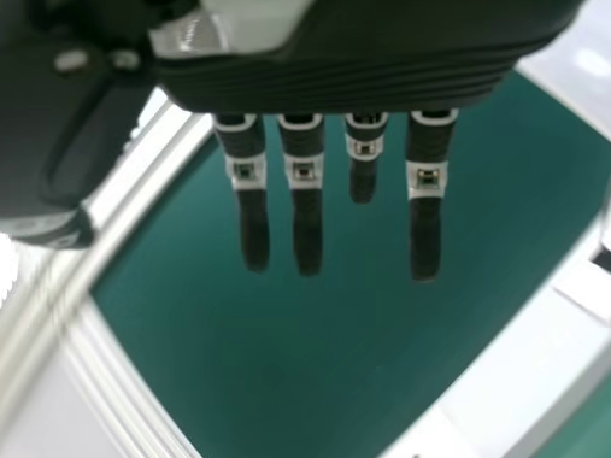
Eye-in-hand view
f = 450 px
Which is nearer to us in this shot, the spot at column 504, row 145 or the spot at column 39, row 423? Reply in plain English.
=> The spot at column 504, row 145, I think.
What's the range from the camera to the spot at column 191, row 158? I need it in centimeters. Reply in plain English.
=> 67 cm from the camera.
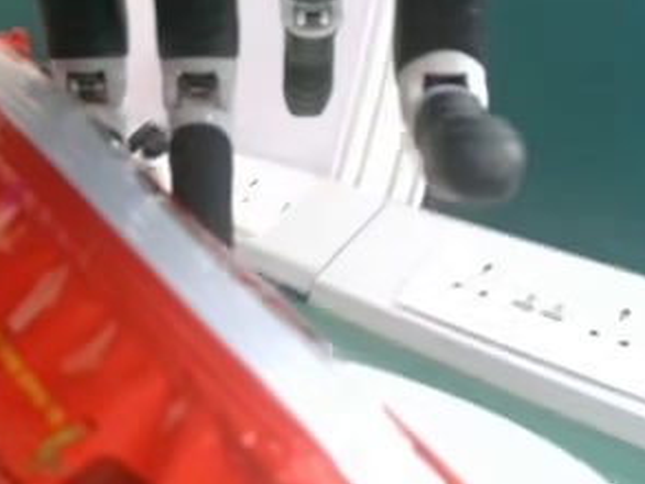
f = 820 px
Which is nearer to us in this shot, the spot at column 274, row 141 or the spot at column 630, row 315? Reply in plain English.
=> The spot at column 630, row 315, I think.
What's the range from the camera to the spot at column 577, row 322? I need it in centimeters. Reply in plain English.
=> 56 cm from the camera.
